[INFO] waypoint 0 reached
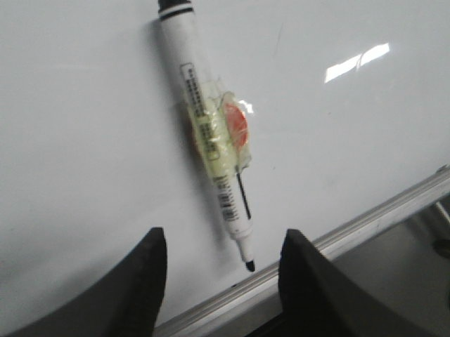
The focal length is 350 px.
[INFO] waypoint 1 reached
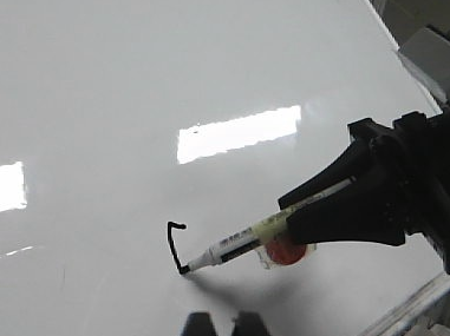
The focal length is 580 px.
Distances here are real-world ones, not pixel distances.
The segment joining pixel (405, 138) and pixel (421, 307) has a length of 25.6 cm.
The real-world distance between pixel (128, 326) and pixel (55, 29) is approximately 22.9 cm.
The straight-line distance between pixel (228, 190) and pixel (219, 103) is 9.7 cm.
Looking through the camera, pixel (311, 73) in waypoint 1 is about 66.5 cm away.
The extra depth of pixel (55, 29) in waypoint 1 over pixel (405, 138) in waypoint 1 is 6.8 cm.
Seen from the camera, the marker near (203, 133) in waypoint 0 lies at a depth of 15.6 cm.
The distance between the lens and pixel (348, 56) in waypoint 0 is 19.9 cm.
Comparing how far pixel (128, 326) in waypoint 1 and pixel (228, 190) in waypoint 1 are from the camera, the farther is pixel (228, 190) in waypoint 1.
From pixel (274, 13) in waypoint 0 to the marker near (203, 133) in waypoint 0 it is 7.6 cm.
